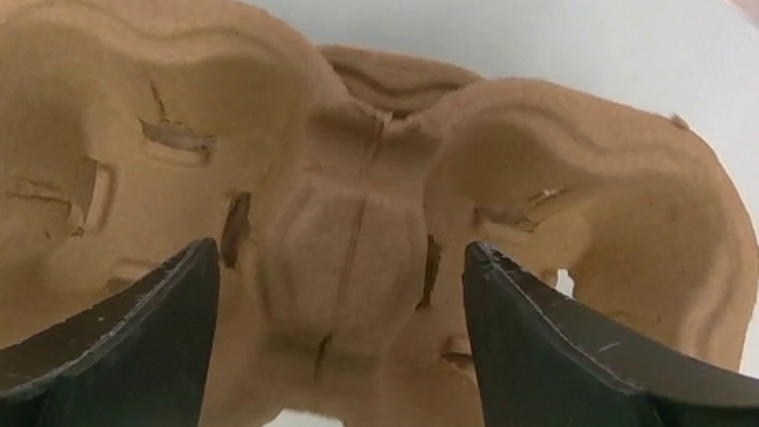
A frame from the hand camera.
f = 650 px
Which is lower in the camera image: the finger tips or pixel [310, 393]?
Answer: pixel [310, 393]
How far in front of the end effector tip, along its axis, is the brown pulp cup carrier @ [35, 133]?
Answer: 27 millimetres
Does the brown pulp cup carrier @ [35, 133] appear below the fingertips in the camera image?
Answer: no
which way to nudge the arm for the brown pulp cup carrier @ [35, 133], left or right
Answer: left
